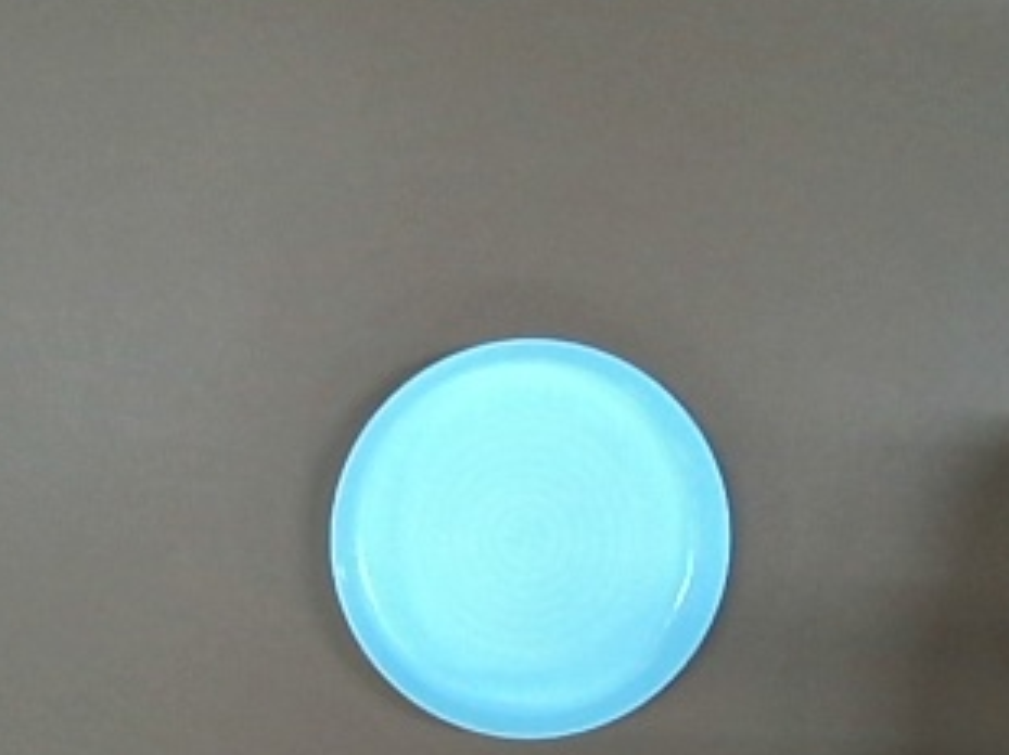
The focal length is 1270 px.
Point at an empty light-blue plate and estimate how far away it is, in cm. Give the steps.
Position in the image: (528, 541)
Opposite edges: (330, 538), (730, 538)
Apparent size = 730 - 330 = 400 px
Actual size ≈ 18.7 cm
Distance from the camera = focal length * actual size / apparent size = 1270 * 18.7 / 400 = 59.4 cm
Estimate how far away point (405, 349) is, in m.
0.597
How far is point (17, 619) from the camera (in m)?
0.597
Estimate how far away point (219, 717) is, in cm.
60.3
